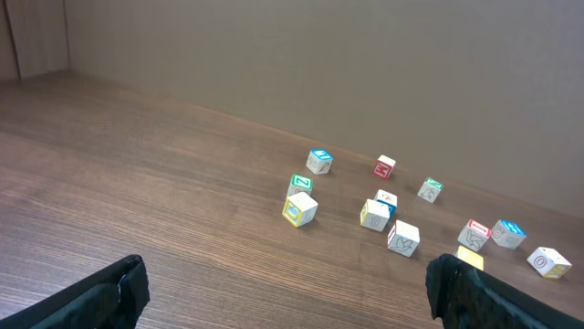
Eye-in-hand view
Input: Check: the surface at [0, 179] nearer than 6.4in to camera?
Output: No
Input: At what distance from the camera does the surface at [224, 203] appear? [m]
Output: It's roughly 0.383m from the lens.
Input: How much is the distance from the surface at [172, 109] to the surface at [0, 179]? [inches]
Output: About 12.0in, straight-line.
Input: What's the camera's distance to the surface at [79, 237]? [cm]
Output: That's 28.5cm.
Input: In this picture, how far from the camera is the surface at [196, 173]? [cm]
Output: The camera is 42.3cm from the surface at [196, 173].
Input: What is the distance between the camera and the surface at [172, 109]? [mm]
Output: Maybe 586mm.
